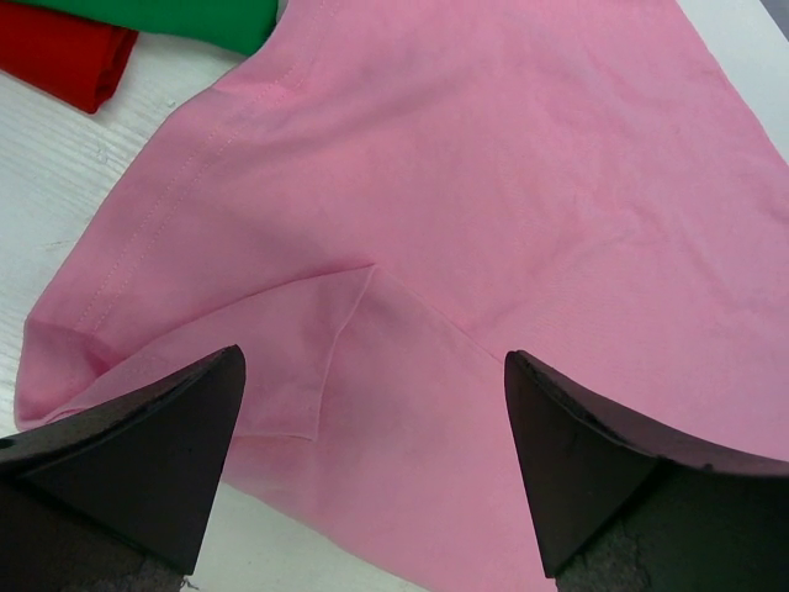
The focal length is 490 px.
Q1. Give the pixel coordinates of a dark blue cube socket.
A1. No dark blue cube socket in view.

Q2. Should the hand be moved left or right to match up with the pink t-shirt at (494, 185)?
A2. right

